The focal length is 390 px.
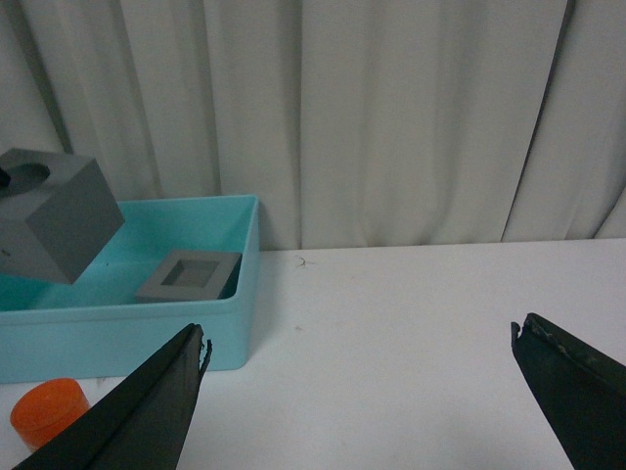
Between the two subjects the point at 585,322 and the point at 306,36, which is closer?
the point at 306,36

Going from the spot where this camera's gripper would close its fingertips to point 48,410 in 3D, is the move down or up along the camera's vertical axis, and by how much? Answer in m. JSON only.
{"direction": "down", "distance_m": 0.106}

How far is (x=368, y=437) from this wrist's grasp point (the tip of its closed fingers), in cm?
29.9

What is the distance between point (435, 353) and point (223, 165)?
359 mm

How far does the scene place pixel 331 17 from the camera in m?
0.424

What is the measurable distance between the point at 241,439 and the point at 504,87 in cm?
49.0

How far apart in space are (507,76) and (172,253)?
1.494ft

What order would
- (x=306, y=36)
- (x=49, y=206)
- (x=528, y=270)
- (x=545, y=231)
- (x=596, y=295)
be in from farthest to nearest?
1. (x=545, y=231)
2. (x=528, y=270)
3. (x=596, y=295)
4. (x=306, y=36)
5. (x=49, y=206)

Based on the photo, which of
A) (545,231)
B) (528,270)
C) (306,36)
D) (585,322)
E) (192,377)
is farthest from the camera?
(545,231)

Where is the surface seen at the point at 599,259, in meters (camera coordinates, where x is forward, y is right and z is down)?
(0.576, 0.425, 0.030)

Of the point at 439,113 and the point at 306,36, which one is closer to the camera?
the point at 306,36

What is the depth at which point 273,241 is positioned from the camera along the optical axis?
615 millimetres

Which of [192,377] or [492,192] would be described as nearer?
[192,377]

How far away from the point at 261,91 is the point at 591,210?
524mm

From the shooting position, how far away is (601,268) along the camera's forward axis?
55.9cm

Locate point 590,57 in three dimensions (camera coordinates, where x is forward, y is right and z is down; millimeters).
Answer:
(452, 323, -214)

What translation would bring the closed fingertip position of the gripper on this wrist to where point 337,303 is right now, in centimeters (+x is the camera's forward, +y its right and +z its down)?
(41.0, 2.3, 6.0)

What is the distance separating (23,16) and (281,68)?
305 millimetres

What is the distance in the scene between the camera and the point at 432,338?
1.488 ft

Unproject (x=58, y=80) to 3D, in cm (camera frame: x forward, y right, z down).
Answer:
(48.2, -31.9, -19.8)

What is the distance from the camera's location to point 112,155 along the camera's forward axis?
0.517m

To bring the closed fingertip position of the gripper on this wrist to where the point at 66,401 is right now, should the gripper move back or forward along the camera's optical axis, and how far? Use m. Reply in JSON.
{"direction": "forward", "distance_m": 0.195}

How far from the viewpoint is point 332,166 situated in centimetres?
53.1

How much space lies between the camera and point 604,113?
0.490 m

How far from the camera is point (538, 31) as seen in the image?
0.435 m

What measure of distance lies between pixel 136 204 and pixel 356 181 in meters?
0.314

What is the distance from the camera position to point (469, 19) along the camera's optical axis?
0.442m
